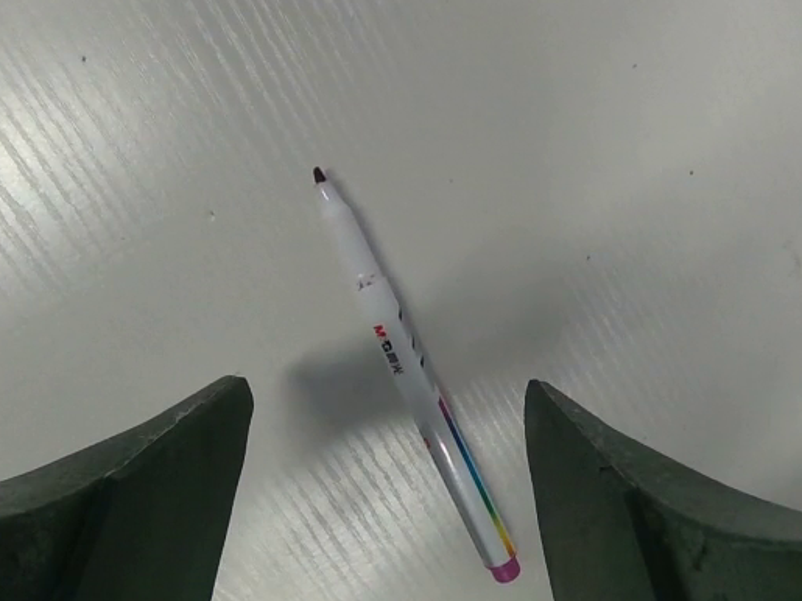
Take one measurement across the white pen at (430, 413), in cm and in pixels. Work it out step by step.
Physical size ≈ 13.2 cm
Edge pixels: (313, 169), (510, 579)
Size in the image = sqrt((510 - 313)^2 + (579 - 169)^2) = 455 px
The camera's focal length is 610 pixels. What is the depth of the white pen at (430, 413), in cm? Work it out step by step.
Distance from the camera = focal length * physical size / size in the image = 610 * 13.2 / 455 = 17.7 cm
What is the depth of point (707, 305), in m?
0.18
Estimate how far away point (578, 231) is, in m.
0.17
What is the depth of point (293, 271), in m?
0.17
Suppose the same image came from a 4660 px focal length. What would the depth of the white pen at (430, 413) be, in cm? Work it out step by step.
Distance from the camera = focal length * physical size / size in the image = 4660 * 13.2 / 455 = 135.2 cm
